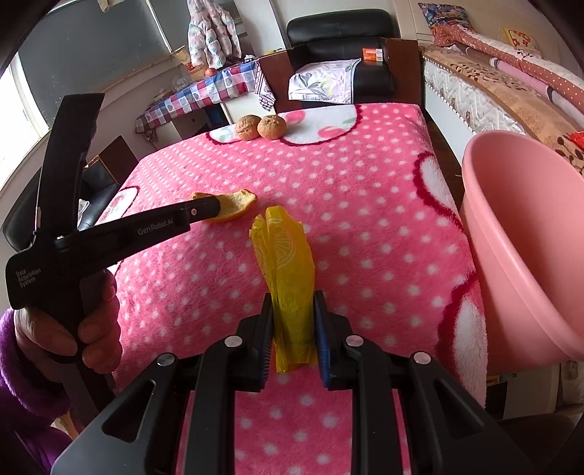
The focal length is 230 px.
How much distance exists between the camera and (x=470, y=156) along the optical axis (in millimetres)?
114

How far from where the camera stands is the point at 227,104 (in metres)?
1.33

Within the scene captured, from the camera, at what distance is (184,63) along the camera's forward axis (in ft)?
3.94

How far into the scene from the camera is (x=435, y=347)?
0.283ft

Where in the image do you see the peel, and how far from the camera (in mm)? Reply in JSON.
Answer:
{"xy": [239, 205], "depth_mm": 189}

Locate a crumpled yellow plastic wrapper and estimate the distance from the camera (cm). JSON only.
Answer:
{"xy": [288, 263], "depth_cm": 11.8}

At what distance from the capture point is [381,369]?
0.199 ft

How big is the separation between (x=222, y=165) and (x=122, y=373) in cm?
25.1

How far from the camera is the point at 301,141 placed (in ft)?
0.80

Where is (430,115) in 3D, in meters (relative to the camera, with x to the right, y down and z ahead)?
(0.820, -0.748, 1.006)

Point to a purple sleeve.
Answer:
(30, 380)

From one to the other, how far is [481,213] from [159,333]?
226 millimetres

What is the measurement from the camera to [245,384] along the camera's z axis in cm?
6.4

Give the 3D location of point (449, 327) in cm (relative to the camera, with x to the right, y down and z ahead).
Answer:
(7.9, 4.4, 8.8)

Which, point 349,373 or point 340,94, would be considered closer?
point 349,373

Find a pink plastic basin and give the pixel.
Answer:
(518, 234)

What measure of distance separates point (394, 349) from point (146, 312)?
182 mm

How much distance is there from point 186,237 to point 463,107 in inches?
35.36

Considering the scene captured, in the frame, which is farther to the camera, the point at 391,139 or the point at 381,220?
the point at 391,139

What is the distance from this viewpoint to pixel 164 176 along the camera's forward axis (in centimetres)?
30.3

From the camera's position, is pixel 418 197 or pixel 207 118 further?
pixel 207 118
